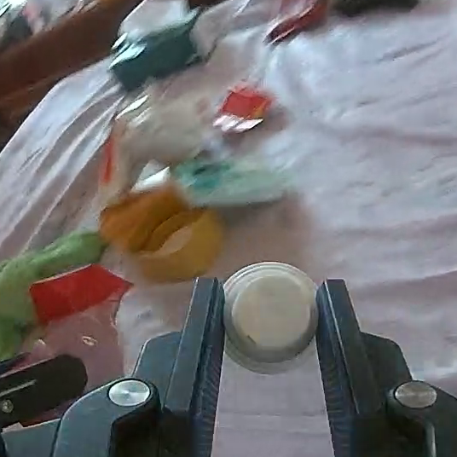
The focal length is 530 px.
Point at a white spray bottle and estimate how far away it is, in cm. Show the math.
Position in the image: (270, 315)
Edge pixels: (223, 317), (317, 317)
Apparent size = 317 − 223 = 94 px
True size ≈ 2.0 cm
Depth = focal length × true size / apparent size = 530 × 2.0 / 94 = 11.3 cm
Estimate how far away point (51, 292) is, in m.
0.194
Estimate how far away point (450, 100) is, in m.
0.406
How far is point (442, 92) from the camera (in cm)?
41.8
